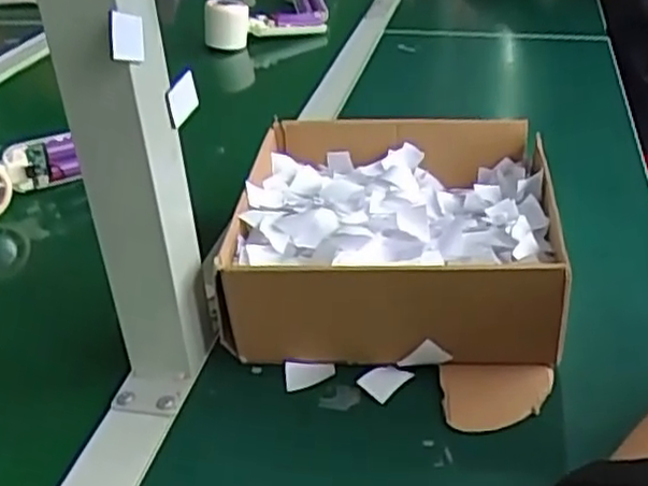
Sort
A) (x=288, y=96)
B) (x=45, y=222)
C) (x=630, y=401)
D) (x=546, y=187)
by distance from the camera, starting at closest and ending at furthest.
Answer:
1. (x=630, y=401)
2. (x=546, y=187)
3. (x=45, y=222)
4. (x=288, y=96)

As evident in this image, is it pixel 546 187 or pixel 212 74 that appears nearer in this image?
pixel 546 187

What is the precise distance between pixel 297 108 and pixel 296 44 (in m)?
0.14

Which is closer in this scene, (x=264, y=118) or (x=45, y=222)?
(x=45, y=222)

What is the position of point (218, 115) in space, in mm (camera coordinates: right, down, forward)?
(-156, -189, 1130)

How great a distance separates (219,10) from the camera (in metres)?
0.99

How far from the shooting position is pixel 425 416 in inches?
16.74

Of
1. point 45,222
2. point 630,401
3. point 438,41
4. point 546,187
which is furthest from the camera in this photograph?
point 438,41

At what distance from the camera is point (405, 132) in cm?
59.0

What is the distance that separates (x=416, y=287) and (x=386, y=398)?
0.07 meters

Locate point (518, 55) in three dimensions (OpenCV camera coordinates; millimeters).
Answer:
(257, -248, 992)

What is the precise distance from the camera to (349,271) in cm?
42.0

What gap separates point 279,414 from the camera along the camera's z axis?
1.436 feet

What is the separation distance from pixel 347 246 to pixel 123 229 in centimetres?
13.0

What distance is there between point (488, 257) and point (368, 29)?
70.0cm

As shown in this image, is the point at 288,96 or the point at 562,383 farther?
the point at 288,96

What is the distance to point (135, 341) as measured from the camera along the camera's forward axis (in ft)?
1.49

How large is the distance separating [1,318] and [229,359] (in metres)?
0.31

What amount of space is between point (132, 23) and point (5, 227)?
0.37 metres

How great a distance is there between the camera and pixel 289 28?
1039 millimetres

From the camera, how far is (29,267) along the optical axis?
0.69 meters

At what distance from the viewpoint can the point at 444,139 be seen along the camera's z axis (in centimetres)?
59.6

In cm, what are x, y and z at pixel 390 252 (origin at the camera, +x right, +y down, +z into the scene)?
(4.1, 0.6, 46.7)
